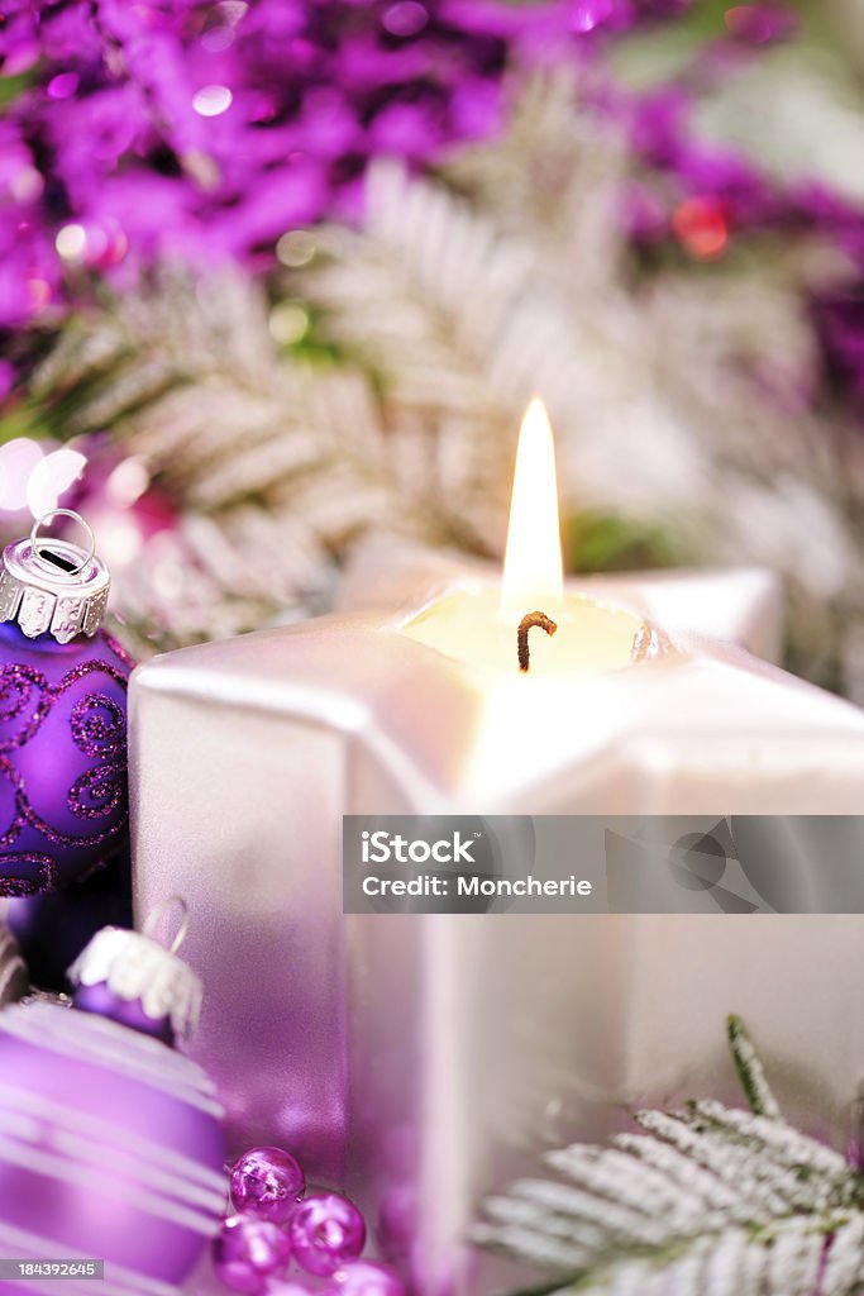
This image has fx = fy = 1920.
Longest visible extent of the candle flame? Measure in cm. Reply in plain English. -> The span of the candle flame along its longest direction is 2.7 centimetres.
The ornament cap seen at (138, 981) length? Measure in cm. Reply in plain English. -> The real-world length of the ornament cap seen at (138, 981) comes to approximately 1.3 centimetres.
Between the ornament cap seen at (138, 981) and the candle flame, which is at greater depth? Reply in plain English. -> Of the ornament cap seen at (138, 981) and the candle flame, the one sitting further away is the candle flame.
